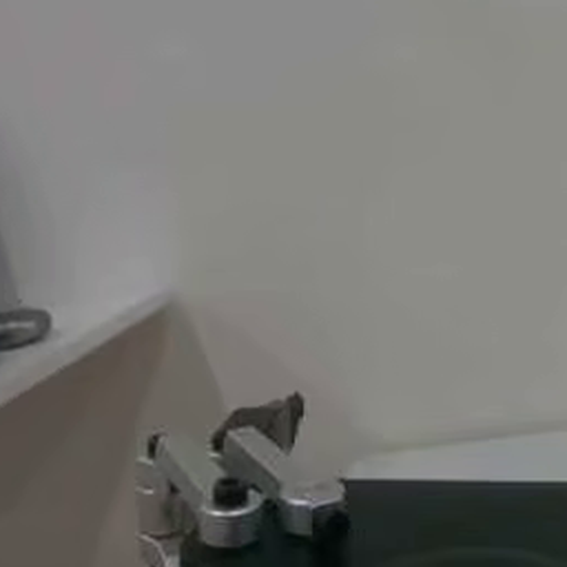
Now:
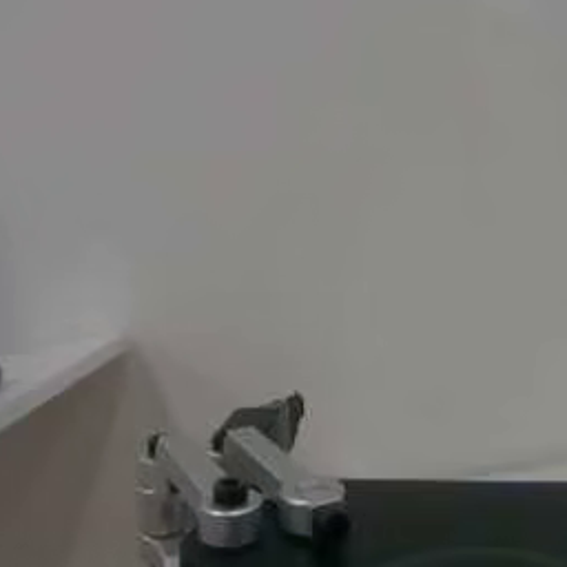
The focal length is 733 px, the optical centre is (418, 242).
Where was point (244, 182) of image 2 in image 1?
[285, 138]
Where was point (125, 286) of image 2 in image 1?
[167, 240]
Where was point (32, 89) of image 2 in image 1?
[77, 44]
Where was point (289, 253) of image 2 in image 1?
[328, 209]
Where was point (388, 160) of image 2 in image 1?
[429, 117]
